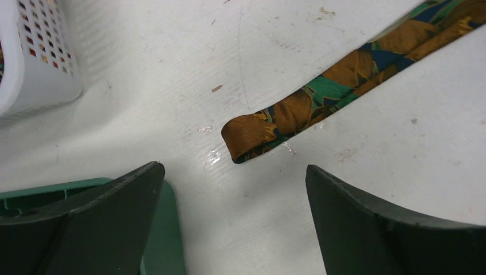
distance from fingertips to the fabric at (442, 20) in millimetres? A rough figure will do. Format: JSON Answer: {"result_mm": 223}
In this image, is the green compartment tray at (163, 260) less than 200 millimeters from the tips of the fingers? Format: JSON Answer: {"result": true}
